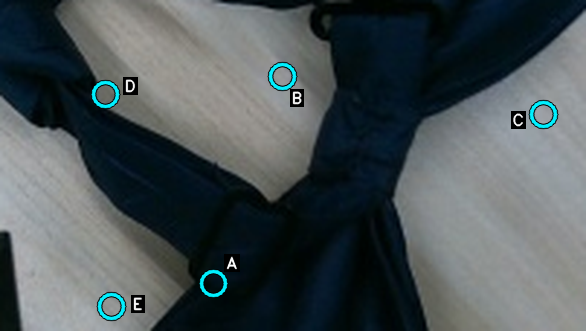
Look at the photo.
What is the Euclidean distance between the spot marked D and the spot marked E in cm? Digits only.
4.3
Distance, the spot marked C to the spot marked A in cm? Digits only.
7.7
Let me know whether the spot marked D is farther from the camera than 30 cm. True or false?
false
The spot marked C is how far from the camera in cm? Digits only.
13.6
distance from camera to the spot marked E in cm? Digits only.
12.6
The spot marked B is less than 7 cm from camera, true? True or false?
false
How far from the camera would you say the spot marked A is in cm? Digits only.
11.8
